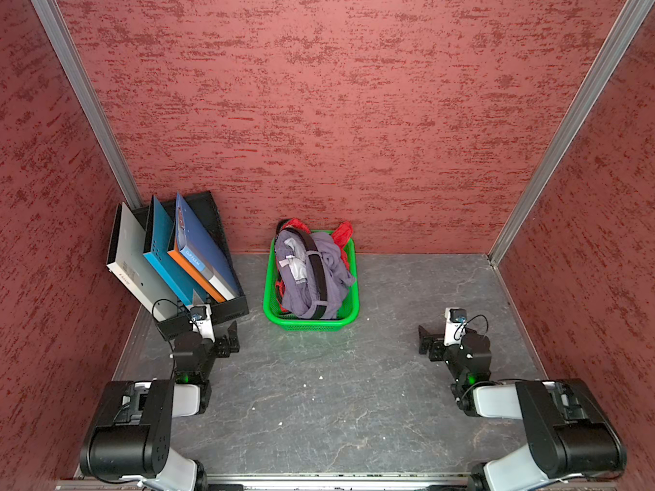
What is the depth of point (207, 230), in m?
1.11
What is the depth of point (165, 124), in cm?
91.0
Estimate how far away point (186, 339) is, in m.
0.73
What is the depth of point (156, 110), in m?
0.88
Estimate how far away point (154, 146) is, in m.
0.96
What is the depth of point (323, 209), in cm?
111.6
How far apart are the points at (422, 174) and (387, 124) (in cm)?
19.8
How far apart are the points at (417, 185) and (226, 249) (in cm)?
61.8
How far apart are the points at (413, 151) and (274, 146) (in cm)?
37.9
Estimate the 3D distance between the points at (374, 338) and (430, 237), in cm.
42.9
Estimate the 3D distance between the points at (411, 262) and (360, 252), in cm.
18.3
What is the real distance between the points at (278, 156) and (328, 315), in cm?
46.3
